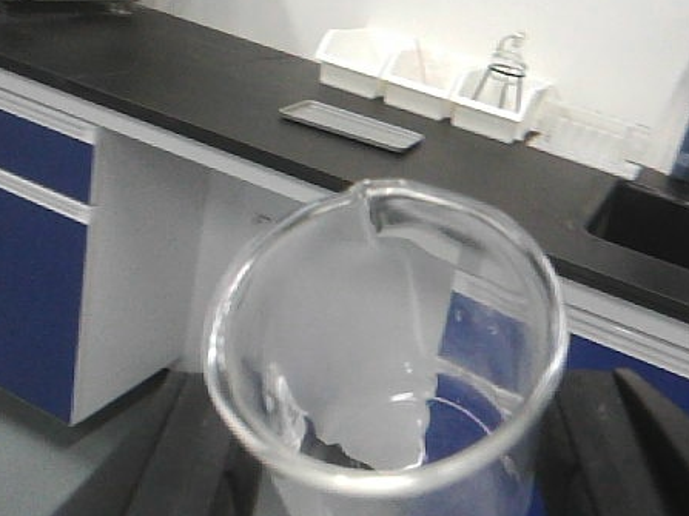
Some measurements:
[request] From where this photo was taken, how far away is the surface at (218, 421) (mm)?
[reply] 105 mm
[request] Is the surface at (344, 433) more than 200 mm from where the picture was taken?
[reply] no
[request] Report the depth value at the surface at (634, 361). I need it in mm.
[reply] 974 mm
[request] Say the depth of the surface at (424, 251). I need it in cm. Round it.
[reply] 12 cm
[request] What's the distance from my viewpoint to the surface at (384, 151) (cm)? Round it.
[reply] 127 cm
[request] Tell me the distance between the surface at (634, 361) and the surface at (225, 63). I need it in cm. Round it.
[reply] 106 cm
